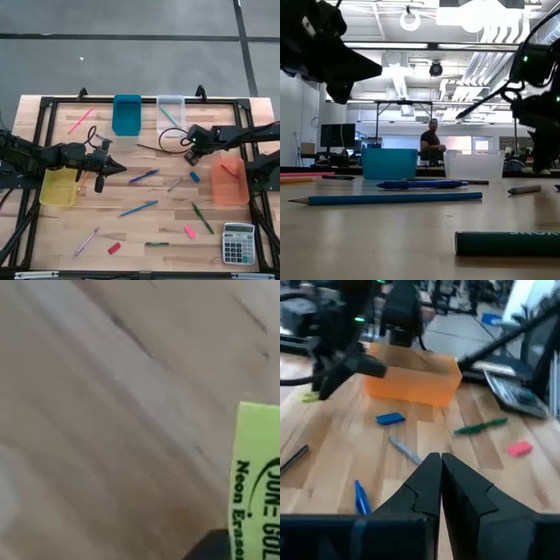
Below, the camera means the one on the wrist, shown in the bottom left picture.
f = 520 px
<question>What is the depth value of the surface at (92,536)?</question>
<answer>0.13 m.</answer>
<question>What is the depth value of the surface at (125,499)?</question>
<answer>0.13 m.</answer>
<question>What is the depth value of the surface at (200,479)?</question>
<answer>0.13 m.</answer>
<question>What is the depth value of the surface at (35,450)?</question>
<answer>0.14 m.</answer>
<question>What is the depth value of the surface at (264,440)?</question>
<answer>0.10 m.</answer>
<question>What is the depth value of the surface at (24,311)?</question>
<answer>0.14 m.</answer>
